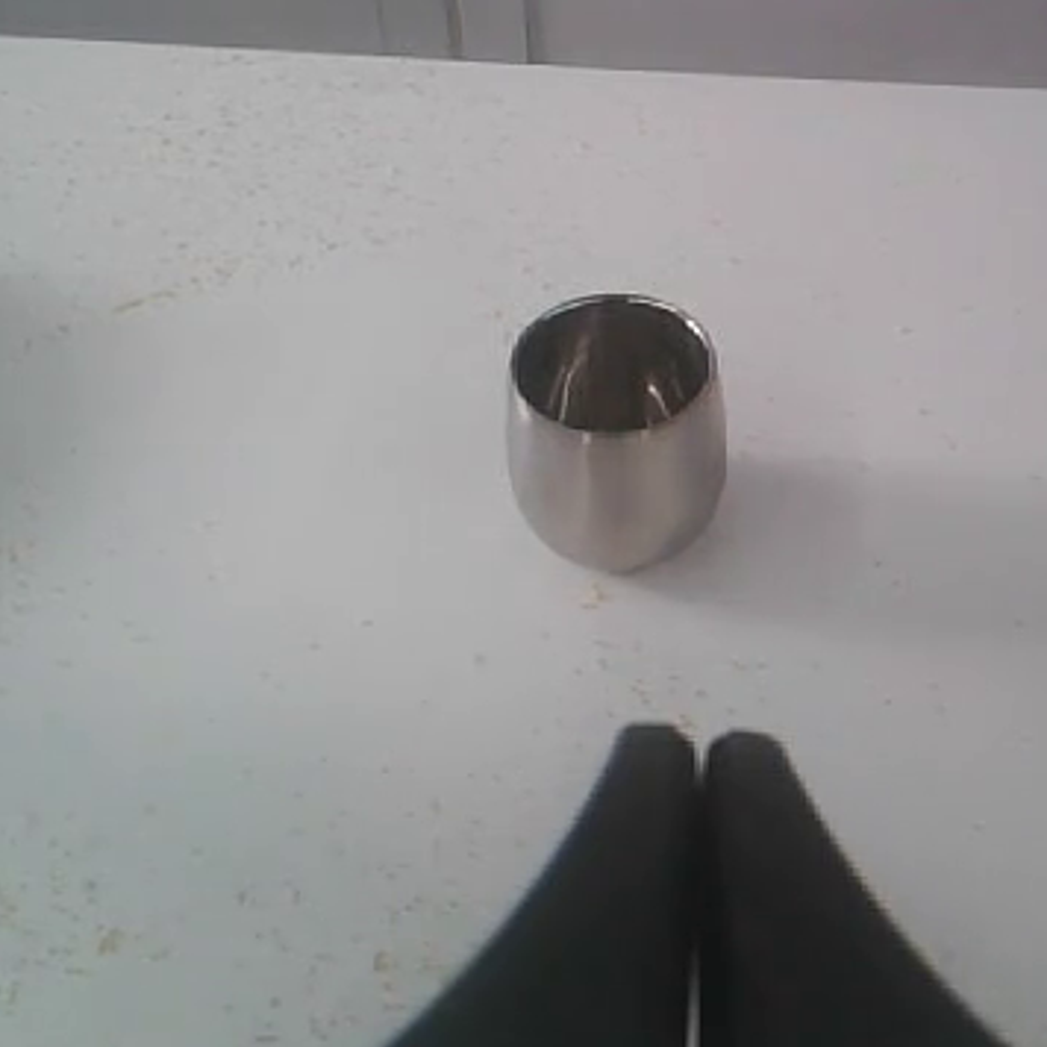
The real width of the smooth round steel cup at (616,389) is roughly 7.1cm.
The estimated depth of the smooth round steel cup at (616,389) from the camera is 50.1cm.
